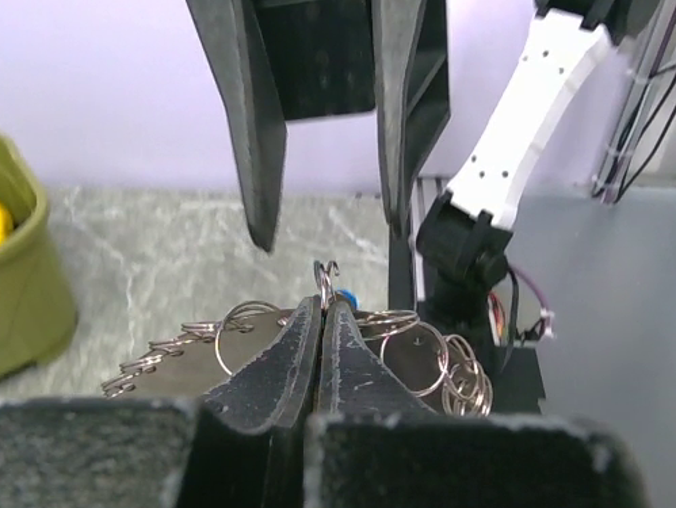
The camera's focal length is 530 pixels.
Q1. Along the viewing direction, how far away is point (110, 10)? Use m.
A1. 0.70 meters

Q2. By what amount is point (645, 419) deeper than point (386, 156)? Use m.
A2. 0.35 meters

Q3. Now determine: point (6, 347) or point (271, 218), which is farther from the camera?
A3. point (6, 347)

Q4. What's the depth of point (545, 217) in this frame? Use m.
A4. 0.75 meters

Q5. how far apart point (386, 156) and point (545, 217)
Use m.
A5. 0.66 meters

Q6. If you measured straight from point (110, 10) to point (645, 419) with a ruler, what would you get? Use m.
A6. 0.80 meters

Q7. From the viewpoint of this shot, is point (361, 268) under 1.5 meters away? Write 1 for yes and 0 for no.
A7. 1

